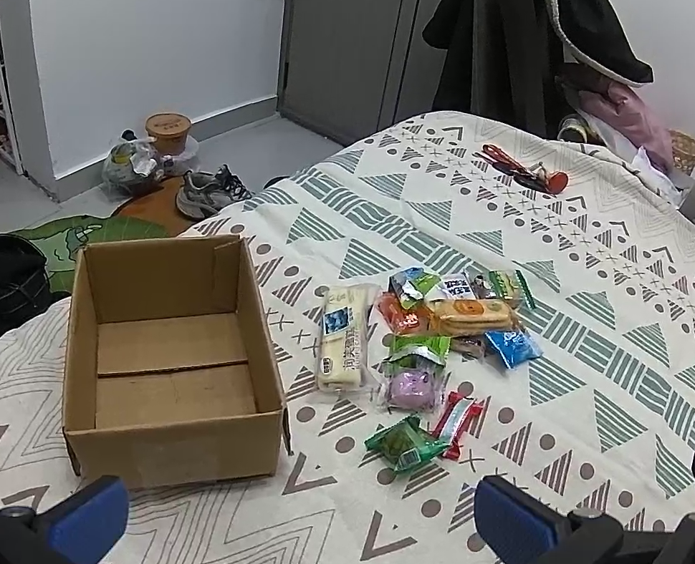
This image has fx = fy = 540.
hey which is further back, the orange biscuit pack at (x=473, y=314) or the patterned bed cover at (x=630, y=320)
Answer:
The farther one is the patterned bed cover.
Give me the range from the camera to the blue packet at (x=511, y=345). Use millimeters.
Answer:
Around 506 mm.
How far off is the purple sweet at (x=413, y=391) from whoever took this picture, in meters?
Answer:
Approximately 0.453 m.
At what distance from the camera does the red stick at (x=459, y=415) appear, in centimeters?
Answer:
44.1 cm from the camera.
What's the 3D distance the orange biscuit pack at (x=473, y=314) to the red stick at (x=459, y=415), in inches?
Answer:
The distance is about 4.4 in.
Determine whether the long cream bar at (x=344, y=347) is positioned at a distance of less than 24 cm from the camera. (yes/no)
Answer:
No.
